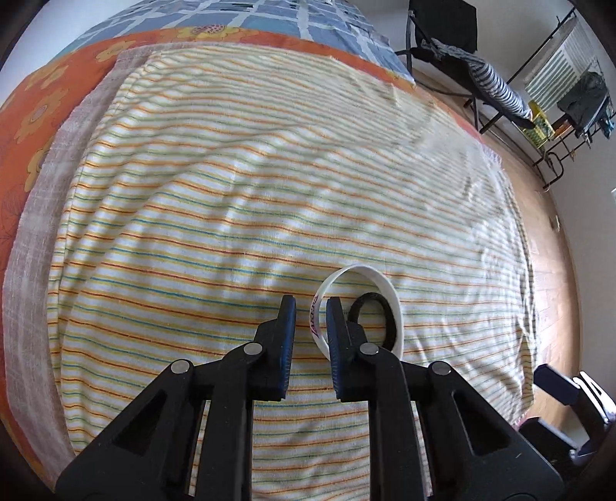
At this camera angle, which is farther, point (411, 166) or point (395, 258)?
point (411, 166)

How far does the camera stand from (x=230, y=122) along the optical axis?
156 mm

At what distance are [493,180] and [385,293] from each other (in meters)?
0.316

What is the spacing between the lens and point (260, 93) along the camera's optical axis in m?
0.176

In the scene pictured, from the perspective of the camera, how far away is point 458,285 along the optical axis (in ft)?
0.579

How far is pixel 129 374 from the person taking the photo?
0.084 metres

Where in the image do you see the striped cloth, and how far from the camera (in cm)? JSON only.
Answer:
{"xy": [230, 192], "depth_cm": 13.8}

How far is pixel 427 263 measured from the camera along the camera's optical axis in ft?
0.560

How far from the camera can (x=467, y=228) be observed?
0.208 meters

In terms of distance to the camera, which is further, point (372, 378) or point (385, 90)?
point (385, 90)

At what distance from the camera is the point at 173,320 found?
10.4 cm

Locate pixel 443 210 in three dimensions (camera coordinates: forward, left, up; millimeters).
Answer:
(202, -129, 32)

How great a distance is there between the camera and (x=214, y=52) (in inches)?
7.11

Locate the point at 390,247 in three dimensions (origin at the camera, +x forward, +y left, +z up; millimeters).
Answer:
(163, -58, -3)

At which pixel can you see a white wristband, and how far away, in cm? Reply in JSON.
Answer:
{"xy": [391, 286], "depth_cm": 14.3}

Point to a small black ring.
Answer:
(389, 322)

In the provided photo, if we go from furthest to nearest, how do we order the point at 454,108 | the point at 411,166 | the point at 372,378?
the point at 454,108 > the point at 411,166 > the point at 372,378

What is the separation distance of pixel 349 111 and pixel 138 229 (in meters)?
0.206

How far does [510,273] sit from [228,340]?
323 millimetres

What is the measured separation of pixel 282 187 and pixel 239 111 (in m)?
0.080
